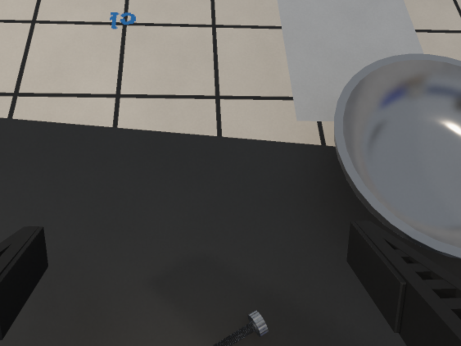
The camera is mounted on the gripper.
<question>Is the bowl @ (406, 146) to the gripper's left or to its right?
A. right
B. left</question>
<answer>A</answer>
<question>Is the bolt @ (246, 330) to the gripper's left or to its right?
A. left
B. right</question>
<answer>B</answer>
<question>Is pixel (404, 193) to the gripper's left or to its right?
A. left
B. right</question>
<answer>B</answer>
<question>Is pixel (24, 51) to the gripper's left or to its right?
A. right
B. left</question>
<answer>B</answer>
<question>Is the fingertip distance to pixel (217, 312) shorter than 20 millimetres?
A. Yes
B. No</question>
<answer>B</answer>
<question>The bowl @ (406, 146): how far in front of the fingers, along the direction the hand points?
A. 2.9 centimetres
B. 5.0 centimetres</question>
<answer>B</answer>
